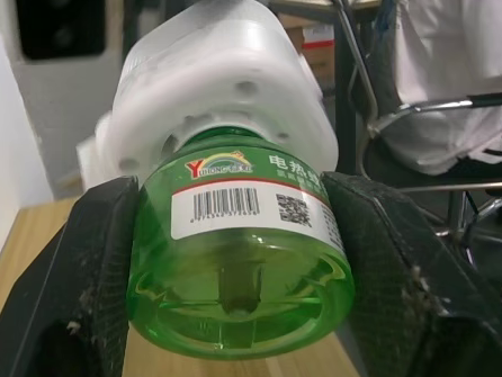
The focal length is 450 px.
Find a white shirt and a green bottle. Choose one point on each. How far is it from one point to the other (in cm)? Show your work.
White shirt: pixel (475, 3), depth ≈ 78.3 cm
Green bottle: pixel (242, 272), depth ≈ 7.2 cm
Gap in the image plane ≈ 58.4 cm
Depth gap = 78.3 - 7.2 = 71.1 cm
Distance = sqrt(gap in the image plane^2 + depth gap^2) = sqrt(58.4^2 + 71.1^2) = 92.0 cm
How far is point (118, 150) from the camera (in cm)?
11.3
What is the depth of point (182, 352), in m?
0.085
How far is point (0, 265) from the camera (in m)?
0.493
